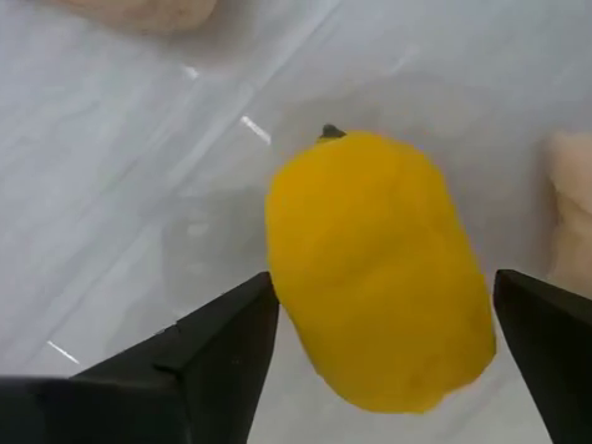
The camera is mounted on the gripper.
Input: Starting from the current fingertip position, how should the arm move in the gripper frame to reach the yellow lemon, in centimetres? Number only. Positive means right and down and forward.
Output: [-0.3, -1.3, -1.8]
